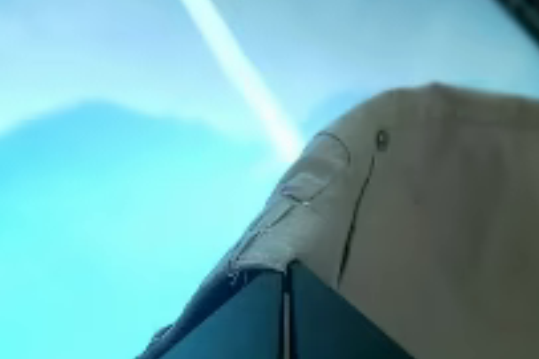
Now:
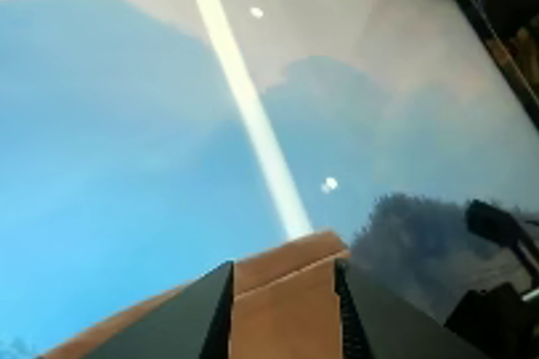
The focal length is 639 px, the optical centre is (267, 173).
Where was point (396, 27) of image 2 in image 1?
[405, 15]
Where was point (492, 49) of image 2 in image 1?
[513, 6]
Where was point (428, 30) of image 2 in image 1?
[440, 7]
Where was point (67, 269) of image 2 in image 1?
out of view
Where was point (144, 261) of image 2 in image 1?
out of view
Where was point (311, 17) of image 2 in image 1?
[310, 35]
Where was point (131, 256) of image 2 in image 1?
out of view
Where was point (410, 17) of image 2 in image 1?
out of view
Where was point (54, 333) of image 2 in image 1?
out of view
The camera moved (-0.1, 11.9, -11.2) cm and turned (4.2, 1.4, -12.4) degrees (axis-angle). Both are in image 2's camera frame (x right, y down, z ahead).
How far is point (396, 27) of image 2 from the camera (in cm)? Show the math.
In image 1: (405, 15)
Lens distortion: small
With the camera's turn undone = (405, 15) rotated by (-4.2, -1.4, 12.4) degrees = (412, 95)
Shift in y = 95 - 27 = 68 px
Pixels from centre = 95 - 173 = -78 px
Depth = (focal length × move down - pixels from centre × move ahead) / shift = (639 × 11.9 - (-78) × (-11.2)) / 68 = (7604.1 - 873.6) / 68 = 6730.5 / 68 = 99.0 cm
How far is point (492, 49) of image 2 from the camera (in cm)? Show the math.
In image 1: (513, 6)
Lens distortion: small
With the camera's turn undone = (513, 6) rotated by (-4.2, -1.4, 12.4) degrees = (517, 110)
Shift in y = 110 - 49 = 61 px
Pixels from centre = 110 - 173 = -63 px
Depth = (focal length × move down - pixels from centre × move ahead) / shift = (639 × 11.9 - (-63) × (-11.2)) / 61 = (7604.1 - 705.6) / 61 = 6898.5 / 61 = 113.1 cm
